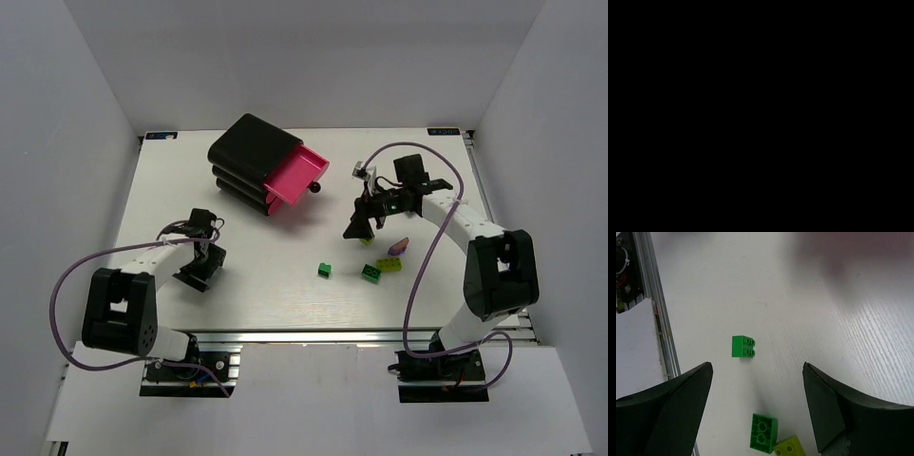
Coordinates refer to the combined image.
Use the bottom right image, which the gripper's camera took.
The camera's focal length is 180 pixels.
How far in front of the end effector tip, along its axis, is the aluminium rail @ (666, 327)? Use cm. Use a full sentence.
Moving straight along its axis, the tool tip reaches the level of the aluminium rail @ (666, 327) after 19.1 centimetres.
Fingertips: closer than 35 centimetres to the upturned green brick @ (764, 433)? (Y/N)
Y
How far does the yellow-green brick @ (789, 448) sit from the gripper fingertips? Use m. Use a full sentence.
Distance from the claw tips to the yellow-green brick @ (789, 448) is estimated at 0.148 metres.
